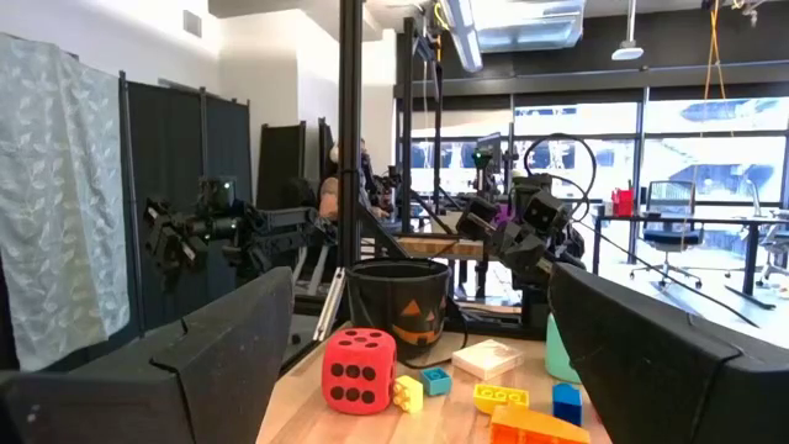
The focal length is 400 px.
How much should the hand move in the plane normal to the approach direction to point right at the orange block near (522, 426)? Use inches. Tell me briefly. Go 4.8in right and 11.3in down.
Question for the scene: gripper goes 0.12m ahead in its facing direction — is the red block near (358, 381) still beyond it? yep
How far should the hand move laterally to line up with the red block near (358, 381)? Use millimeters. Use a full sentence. To be in line with the red block near (358, 381), the fingertips should slide 52mm left.
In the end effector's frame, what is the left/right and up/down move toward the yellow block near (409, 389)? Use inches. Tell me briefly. It's 0.4in right and 12.2in down in the gripper's frame.
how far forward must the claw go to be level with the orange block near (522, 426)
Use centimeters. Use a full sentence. Counting only the direction the gripper points, the orange block near (522, 426) is ahead of the jaw tips by 21.3cm.
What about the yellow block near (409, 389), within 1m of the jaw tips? yep
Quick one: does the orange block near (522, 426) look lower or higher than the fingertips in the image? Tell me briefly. The orange block near (522, 426) is lower in the image.
